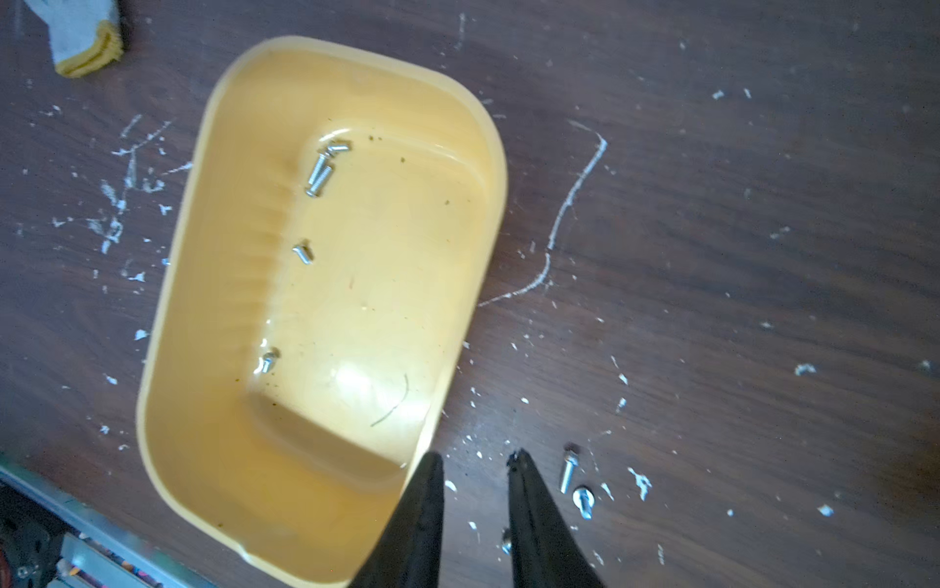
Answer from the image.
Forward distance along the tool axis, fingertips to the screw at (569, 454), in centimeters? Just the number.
7.5

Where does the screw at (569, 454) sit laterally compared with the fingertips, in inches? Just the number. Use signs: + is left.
-2.4

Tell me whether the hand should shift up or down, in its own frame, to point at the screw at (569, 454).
down

